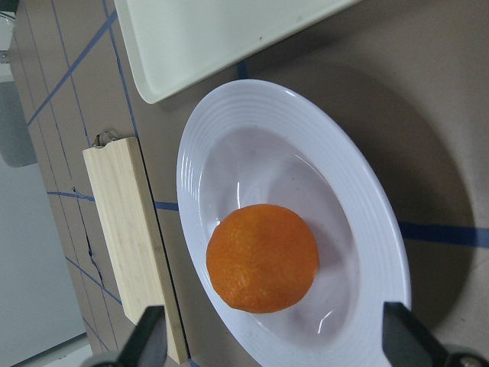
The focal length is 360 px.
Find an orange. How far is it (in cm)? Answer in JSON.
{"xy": [262, 250], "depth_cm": 20.9}
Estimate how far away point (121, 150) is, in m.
0.482
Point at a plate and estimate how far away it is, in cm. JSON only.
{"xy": [257, 144], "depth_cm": 24.9}
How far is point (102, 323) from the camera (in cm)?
98.7
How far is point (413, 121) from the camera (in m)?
0.177
